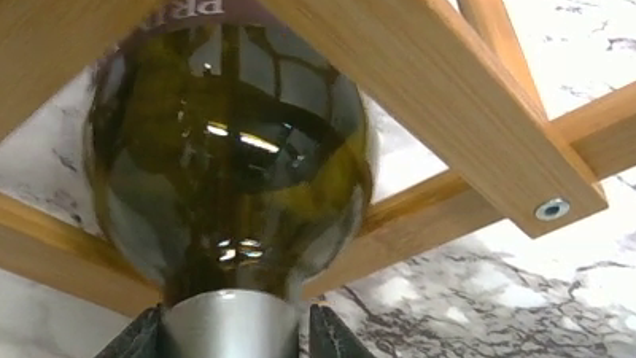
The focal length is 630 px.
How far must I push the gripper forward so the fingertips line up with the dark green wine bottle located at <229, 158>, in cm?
1.5 cm
